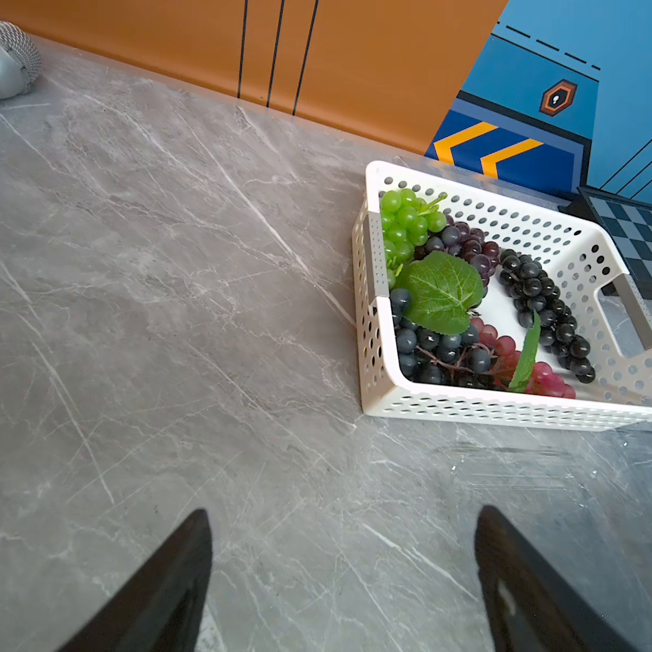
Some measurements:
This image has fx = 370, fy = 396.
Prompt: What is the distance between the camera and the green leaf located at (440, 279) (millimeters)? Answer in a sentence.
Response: The distance from the camera to the green leaf located at (440, 279) is 310mm.

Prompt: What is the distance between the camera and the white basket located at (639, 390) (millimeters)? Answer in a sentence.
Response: The distance from the camera to the white basket located at (639, 390) is 352mm.

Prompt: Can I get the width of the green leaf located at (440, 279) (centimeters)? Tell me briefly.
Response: Width-wise, the green leaf located at (440, 279) comes in at 6.5cm.

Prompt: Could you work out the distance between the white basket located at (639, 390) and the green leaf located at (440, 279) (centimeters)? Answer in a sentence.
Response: The direct distance between the white basket located at (639, 390) and the green leaf located at (440, 279) works out to 22.8cm.

